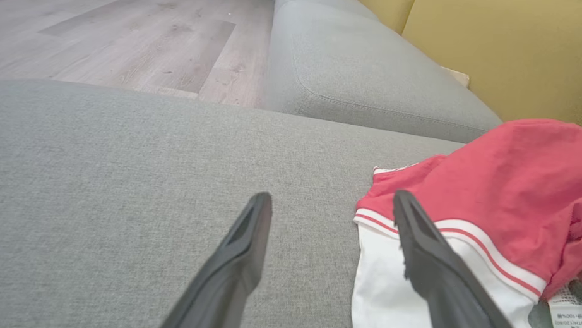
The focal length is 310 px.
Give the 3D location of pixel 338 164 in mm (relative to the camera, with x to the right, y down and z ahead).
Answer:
(49, 0, 316)

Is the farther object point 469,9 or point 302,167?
point 469,9

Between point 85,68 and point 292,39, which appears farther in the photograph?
point 85,68

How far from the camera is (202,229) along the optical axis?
0.716 ft

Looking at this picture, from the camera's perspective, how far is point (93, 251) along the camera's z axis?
7.57 inches

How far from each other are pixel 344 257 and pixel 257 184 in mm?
97

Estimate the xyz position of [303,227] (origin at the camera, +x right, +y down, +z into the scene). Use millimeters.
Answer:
(10, 48, 234)

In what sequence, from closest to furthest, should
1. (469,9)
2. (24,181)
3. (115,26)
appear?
(24,181) → (469,9) → (115,26)

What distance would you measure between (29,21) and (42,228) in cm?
176.7

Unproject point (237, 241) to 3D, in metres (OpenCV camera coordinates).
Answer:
(-0.014, 0.021, 0.084)

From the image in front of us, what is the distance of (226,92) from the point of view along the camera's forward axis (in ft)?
4.258

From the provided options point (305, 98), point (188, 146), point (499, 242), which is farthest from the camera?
point (305, 98)

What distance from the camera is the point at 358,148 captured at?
1.171 feet

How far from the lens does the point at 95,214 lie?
0.704 feet

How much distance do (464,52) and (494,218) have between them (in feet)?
3.225

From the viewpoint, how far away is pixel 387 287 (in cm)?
19.6

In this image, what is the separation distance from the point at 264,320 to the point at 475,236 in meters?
0.151

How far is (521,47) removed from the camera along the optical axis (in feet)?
2.460

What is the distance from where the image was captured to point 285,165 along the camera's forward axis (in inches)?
11.70

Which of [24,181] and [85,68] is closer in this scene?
[24,181]

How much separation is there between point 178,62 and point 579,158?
4.913 feet

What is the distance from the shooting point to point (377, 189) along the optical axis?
0.273 m

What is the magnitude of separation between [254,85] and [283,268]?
4.240ft
